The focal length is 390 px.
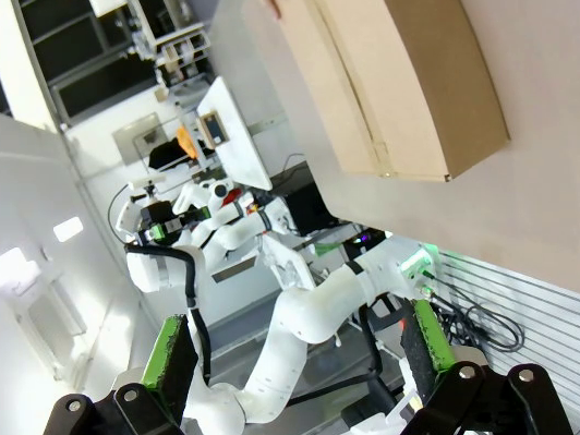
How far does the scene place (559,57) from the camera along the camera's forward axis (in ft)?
0.923

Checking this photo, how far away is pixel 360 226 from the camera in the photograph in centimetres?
244.3

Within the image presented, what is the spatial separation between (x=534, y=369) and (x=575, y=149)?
1.070 feet

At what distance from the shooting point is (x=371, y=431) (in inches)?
43.72

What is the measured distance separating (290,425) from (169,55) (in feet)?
13.606

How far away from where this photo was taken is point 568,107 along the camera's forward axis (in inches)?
11.77

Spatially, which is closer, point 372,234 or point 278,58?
point 278,58

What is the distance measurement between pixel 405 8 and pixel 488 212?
0.289 metres

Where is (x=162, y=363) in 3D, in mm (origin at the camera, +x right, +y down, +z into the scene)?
(-40, 46, 114)

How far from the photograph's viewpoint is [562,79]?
291 millimetres

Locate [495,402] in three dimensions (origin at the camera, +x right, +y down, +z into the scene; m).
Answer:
(0.055, 0.049, 0.087)

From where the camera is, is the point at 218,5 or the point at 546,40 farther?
the point at 218,5

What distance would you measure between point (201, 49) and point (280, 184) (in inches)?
118.45

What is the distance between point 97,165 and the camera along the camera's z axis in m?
4.641

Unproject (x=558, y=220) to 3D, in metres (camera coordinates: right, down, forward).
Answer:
(0.298, 0.002, 0.369)

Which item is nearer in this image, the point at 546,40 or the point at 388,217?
the point at 546,40

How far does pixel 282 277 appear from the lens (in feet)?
8.474

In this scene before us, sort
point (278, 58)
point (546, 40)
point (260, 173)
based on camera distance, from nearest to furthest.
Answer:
1. point (546, 40)
2. point (278, 58)
3. point (260, 173)

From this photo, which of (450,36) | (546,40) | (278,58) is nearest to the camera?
(546,40)

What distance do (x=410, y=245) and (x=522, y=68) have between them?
0.646m

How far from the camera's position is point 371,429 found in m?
1.134

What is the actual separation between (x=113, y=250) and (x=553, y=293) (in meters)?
4.828

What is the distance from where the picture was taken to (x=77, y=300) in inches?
122.82
